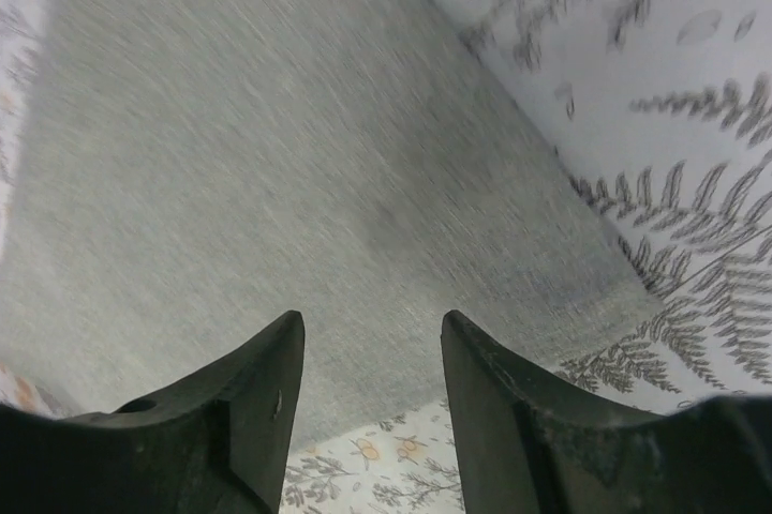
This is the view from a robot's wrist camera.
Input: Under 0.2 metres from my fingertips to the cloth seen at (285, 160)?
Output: Yes.
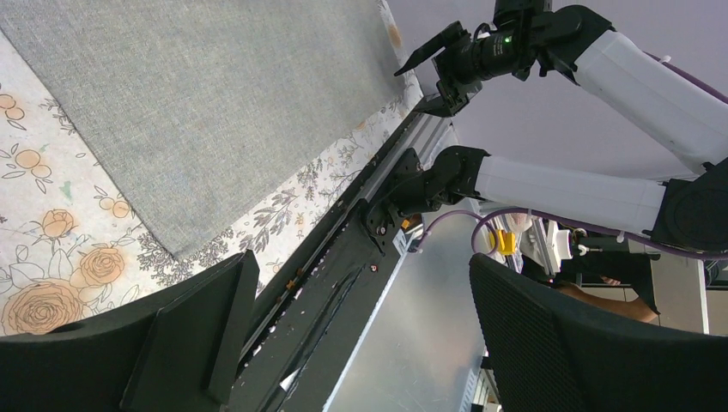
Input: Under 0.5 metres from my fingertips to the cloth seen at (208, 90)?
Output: Yes.
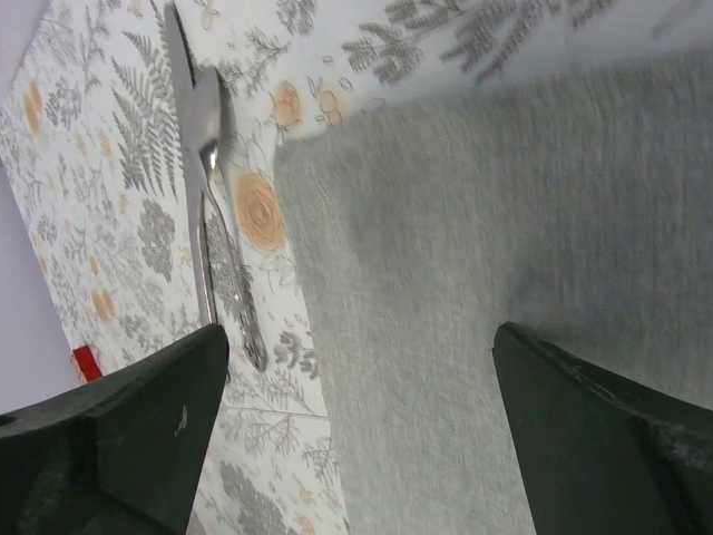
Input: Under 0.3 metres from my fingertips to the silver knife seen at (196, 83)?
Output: Yes.
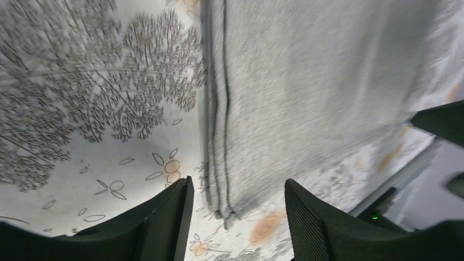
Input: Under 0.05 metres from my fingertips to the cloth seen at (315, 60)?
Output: No.
